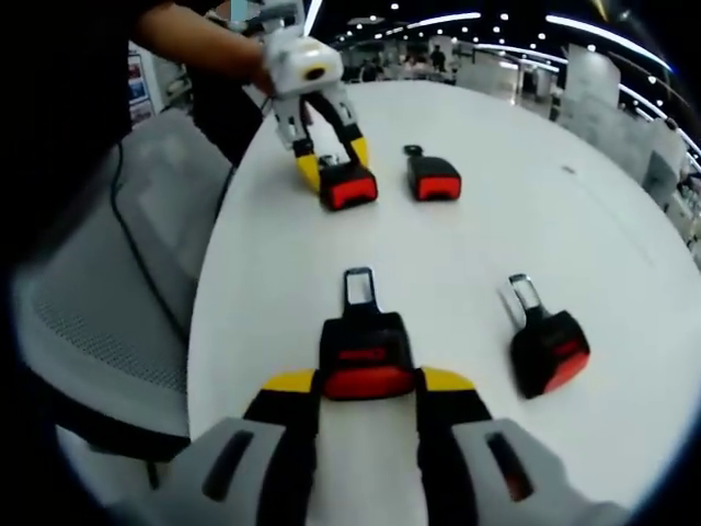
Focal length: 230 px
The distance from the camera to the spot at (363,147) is 24.6 centimeters.
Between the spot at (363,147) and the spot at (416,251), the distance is 14.8 centimeters.
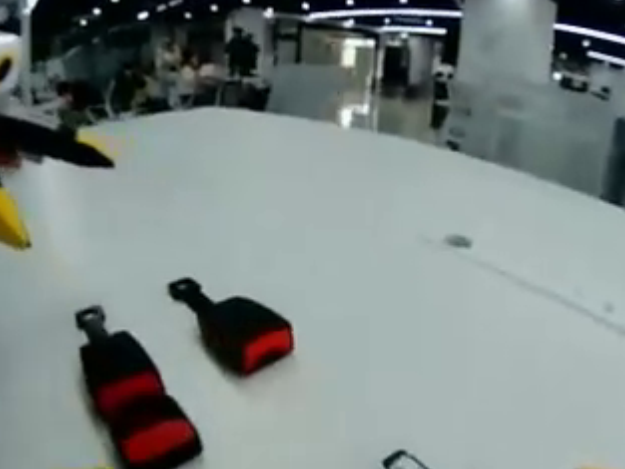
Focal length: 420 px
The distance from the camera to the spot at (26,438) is 21.2 centimeters.
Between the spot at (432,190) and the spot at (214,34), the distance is 587.1 centimeters.
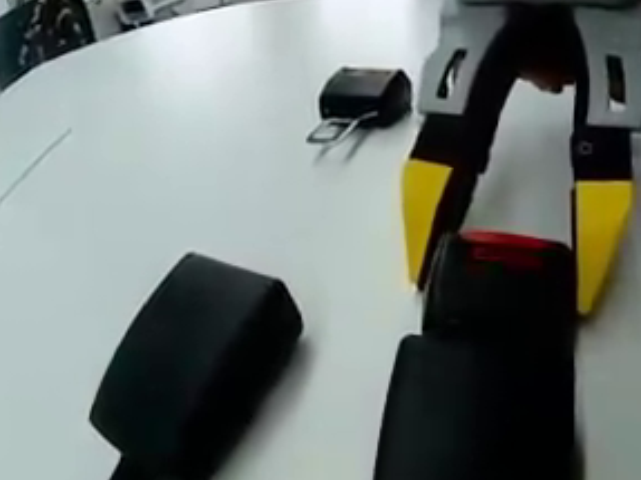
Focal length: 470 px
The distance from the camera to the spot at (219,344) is 14.1 centimeters.
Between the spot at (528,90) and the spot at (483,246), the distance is 20.8 centimeters.
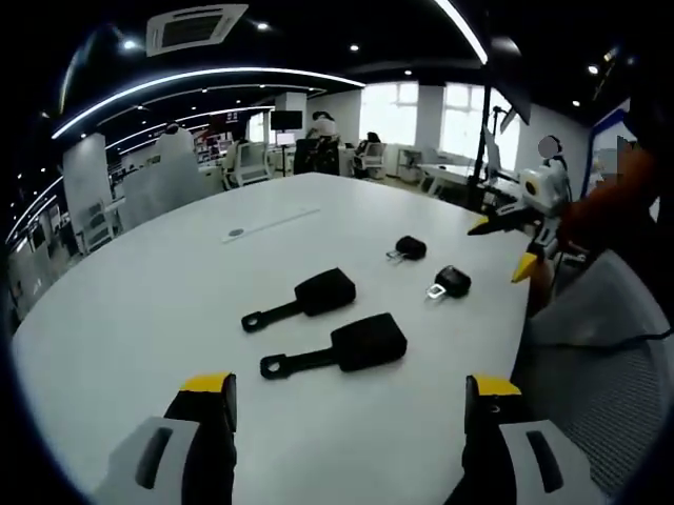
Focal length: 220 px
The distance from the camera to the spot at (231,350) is 22.7 centimeters.
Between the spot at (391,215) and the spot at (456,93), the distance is 495.7 centimeters.
